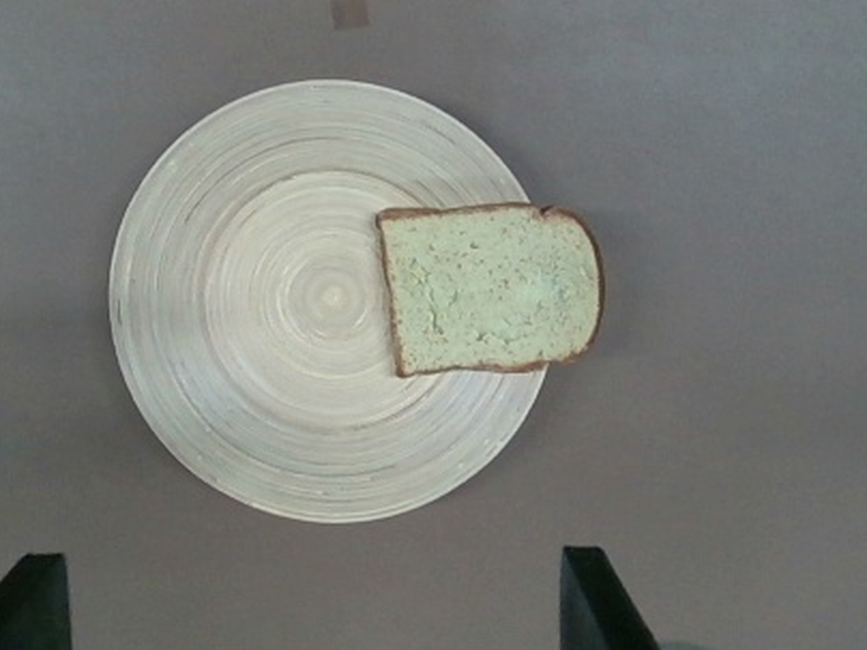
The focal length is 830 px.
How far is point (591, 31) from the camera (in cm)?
56.9
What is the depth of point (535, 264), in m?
0.531
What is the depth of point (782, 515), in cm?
60.3
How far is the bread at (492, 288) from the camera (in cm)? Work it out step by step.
Real span: about 13.9 cm
Edges: (390, 293), (602, 284)
Apparent span = sqrt((602 - 390)^2 + (293 - 284)^2) = 212 px
Distance from the camera = focal length * real span / apparent span = 830 * 13.9 / 212 = 54.4 cm
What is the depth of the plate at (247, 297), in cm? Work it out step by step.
Real span: about 30.1 cm
Edges: (301, 82), (343, 520)
Apparent span = sqrt((343 - 301)^2 + (520 - 82)^2) = 440 px
Distance from the camera = focal length * real span / apparent span = 830 * 30.1 / 440 = 56.8 cm
